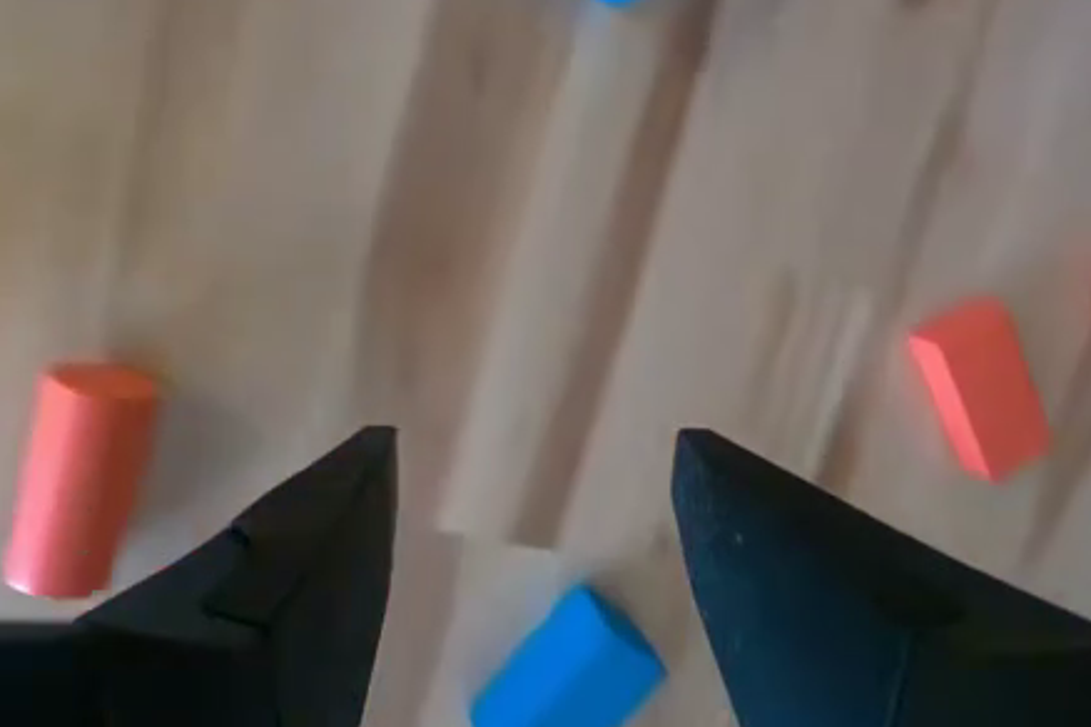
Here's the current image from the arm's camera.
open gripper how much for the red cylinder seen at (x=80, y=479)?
3.1 cm

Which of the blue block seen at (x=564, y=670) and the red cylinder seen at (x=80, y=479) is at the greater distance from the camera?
the blue block

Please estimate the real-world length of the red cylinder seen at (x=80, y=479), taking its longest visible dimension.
6.5 cm

